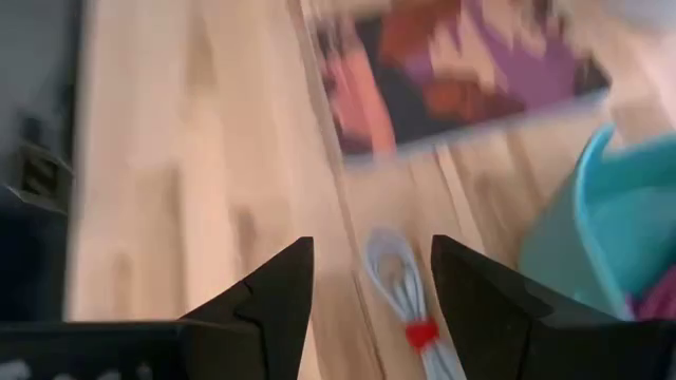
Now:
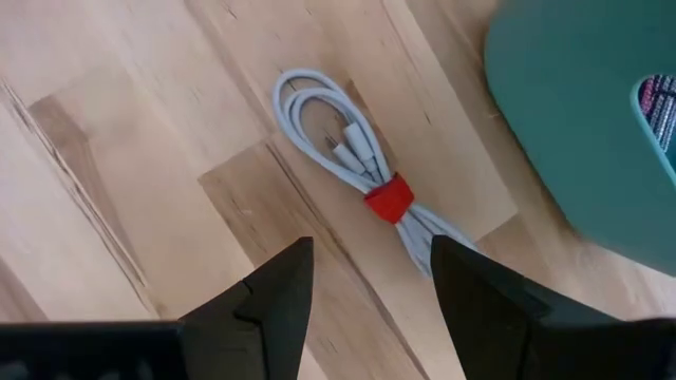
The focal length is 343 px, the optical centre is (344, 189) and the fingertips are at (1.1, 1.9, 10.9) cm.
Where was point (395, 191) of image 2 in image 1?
[427, 330]
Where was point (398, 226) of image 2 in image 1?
[423, 358]
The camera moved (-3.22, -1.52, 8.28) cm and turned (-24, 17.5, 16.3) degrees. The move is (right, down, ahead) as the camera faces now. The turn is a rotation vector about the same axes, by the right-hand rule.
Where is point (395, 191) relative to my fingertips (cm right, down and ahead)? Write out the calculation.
Same point in image 1: (427, 330)
Lens distortion: small
Without the rotation = (427, 330) rotated by (24, -17.5, -16.3) degrees = (332, 166)
Parallax in x = 332 - 395 = -63 px
Pixels from centre = 332 - 344 = -12 px
Depth = (focal length * move right - pixels from centre * move ahead) / parallax = (343 * (-3.22) - (-12) * 8.28) / (-63) = (-1104.46 - (-99.36)) / (-63) = -1005.1 / (-63) = 16.0 cm
Right of the camera = (x - centre x) * depth / focal length = (395 - 344) * 16.0 / 343 = 2.4 cm
Down from the camera = (y - centre y) * depth / focal length = (191 - 189) * 16.0 / 343 = 0.1 cm
From the fingertips = (right, down, depth) - fingertips = (2.4, 0.1, 16.0) - (1.1, 1.9, 10.9) = (1.3, -1.8, 5.1) cm
Between the fingers? no
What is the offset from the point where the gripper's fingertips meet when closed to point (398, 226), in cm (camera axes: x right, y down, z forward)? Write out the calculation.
Same point in image 1: (423, 358)
Lens distortion: small
Without the rotation = (423, 358) rotated by (24, -17.5, -16.3) degrees = (334, 190)
Parallax in x = 334 - 398 = -64 px
Pixels from centre = 334 - 344 = -10 px
Depth = (focal length * move right - pixels from centre * move ahead) / parallax = (343 * (-3.22) - (-10) * 8.28) / (-64) = (-1104.46 - (-82.8)) / (-64) = -1021.66 / (-64) = 16.0 cm
Right of the camera = (x - centre x) * depth / focal length = (398 - 344) * 16.0 / 343 = 2.5 cm
Down from the camera = (y - centre y) * depth / focal length = (226 - 189) * 16.0 / 343 = 1.7 cm
From the fingertips = (right, down, depth) - fingertips = (2.5, 1.7, 16.0) - (1.1, 1.9, 10.9) = (1.4, -0.2, 5.1) cm
Between the fingers? no
